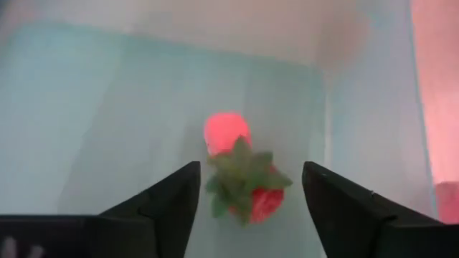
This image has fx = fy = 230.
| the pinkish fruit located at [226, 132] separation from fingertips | 3.0 centimeters |
